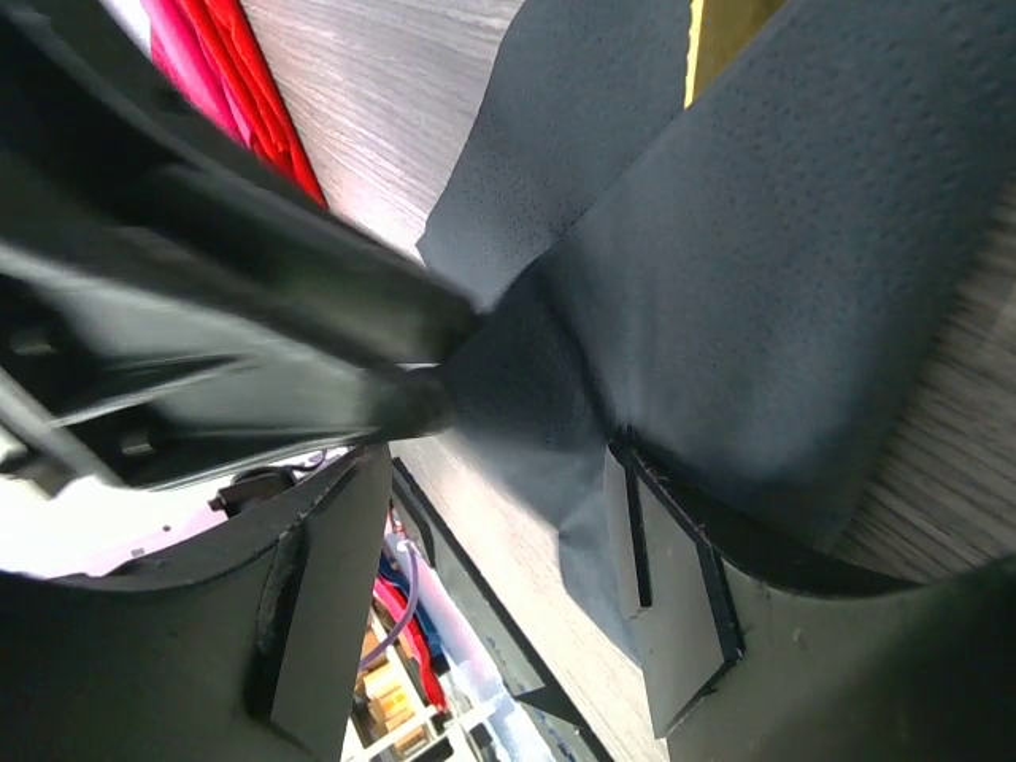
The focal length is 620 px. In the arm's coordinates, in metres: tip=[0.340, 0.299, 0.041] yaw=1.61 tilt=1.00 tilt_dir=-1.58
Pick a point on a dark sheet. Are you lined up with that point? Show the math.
Dark sheet: pixel (738, 308)
Where the gripper would land if it went straight down: (568, 419)
Offset right in the picture ≈ 0.032 m
Offset up in the picture ≈ 0.059 m
Picture right, in the arm's axes = (cos(yaw), sin(yaw)) = (cos(1.61), sin(1.61)) = (-0.039, 0.999)
Picture up, in the arm's axes = (-sin(yaw), cos(yaw)) = (-0.999, -0.039)
Move = offset right * picture right + offset up * picture up = 0.032 * (-0.039, 0.999) + 0.059 * (-0.999, -0.039) = (-0.060, 0.030) m
New position = tip + move = (0.340, 0.299) + (-0.060, 0.030) = (0.280, 0.329) m
Distance to move = sqrt((-0.060)^2 + 0.030^2) = 0.067 m
Lined up (within 0.02 m)? 0.067 >= 0.02, so no
